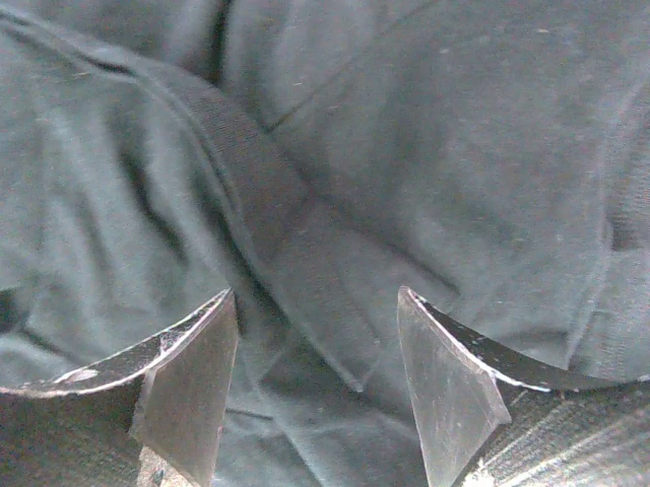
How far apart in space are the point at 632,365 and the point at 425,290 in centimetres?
12.5

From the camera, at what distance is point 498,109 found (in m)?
0.17

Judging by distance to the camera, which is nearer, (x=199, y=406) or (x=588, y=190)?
(x=199, y=406)

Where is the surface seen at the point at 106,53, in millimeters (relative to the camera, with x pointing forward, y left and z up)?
(132, 73, 64)

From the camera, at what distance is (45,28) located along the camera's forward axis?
13.2 cm

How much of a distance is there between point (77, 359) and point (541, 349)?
0.21m

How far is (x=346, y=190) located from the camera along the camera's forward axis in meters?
0.17

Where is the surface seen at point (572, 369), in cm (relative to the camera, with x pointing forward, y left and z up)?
(20.1, -12.8, -6.4)

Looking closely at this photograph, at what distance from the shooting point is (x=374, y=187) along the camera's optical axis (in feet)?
0.55

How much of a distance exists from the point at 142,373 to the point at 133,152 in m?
0.10

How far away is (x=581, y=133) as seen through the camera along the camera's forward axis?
16.8cm

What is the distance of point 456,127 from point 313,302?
0.316 ft

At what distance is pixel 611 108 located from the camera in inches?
6.53

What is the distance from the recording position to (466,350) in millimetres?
89

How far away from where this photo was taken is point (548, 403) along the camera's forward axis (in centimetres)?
5.1

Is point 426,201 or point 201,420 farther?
point 426,201

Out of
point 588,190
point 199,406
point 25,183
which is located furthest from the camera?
point 588,190

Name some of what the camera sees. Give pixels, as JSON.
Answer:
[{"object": "ribbed band", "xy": [274, 233]}]
